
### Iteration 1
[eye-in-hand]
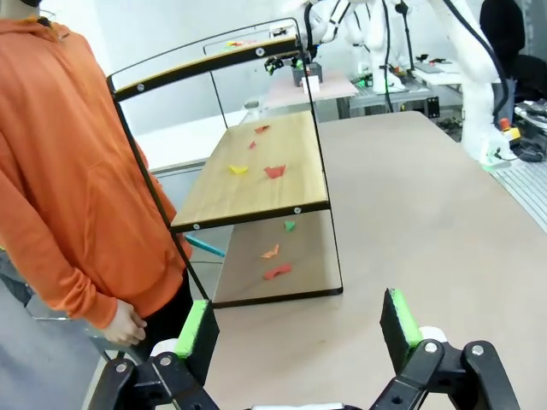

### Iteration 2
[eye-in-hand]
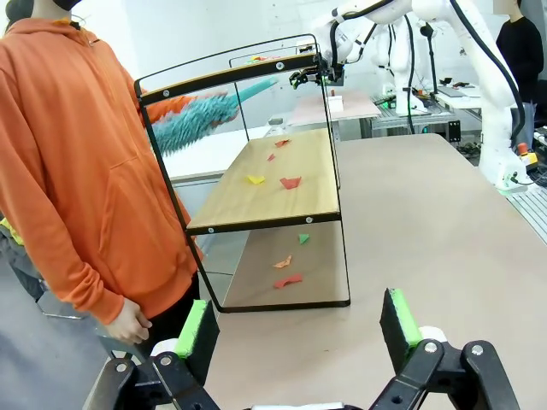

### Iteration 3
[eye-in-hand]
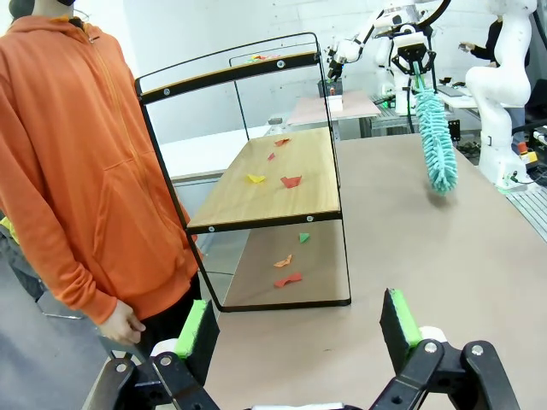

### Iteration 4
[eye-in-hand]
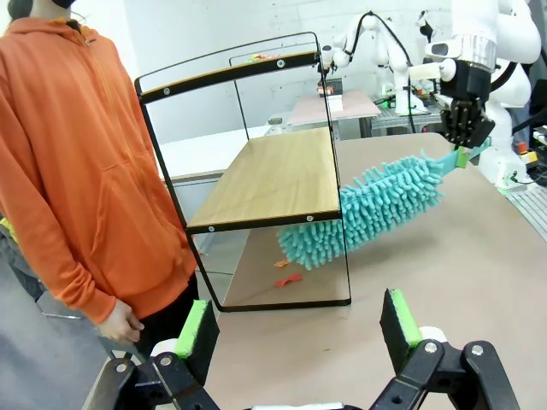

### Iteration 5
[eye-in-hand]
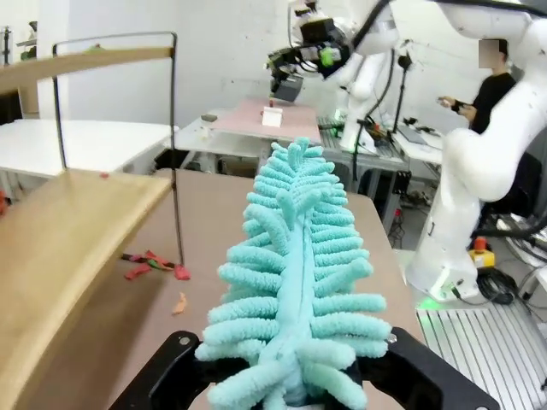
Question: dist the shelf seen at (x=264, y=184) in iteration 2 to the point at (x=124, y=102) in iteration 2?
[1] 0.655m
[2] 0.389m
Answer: 2

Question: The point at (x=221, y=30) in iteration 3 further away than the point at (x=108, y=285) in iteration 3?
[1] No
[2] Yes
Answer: 2

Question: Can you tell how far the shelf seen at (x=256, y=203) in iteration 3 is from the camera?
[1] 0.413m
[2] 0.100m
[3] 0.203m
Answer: 1

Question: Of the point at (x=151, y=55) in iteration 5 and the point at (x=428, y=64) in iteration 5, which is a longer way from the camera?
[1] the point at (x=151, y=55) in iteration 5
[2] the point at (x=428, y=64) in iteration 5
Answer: 2

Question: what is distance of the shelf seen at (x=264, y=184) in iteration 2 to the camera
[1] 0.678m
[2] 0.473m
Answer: 2

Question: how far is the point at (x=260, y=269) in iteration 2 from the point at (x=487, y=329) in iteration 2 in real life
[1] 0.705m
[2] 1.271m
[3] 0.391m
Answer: 3

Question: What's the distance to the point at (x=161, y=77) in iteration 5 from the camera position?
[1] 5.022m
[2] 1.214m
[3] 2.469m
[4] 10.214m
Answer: 3

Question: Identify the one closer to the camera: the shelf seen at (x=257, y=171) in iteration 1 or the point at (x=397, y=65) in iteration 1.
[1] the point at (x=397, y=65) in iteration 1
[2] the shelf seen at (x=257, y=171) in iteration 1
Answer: 2

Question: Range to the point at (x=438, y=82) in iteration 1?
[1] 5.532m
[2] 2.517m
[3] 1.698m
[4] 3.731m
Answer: 3

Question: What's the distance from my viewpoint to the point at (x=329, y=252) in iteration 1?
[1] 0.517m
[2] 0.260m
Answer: 1

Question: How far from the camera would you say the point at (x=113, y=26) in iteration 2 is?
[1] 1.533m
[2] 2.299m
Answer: 1

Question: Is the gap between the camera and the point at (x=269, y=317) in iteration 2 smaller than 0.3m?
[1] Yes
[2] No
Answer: 2

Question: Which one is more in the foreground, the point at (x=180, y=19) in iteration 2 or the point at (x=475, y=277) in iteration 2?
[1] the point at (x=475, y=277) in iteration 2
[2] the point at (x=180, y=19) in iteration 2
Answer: 1

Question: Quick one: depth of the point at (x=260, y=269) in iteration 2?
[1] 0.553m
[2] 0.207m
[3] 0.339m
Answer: 1

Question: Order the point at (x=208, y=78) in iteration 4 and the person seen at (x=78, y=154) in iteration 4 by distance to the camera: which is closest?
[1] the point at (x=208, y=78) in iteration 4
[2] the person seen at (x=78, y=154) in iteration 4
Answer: 1

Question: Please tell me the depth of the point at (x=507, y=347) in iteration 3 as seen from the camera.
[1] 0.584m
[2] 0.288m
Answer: 2

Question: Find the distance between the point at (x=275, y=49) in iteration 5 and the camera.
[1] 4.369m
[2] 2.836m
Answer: 2

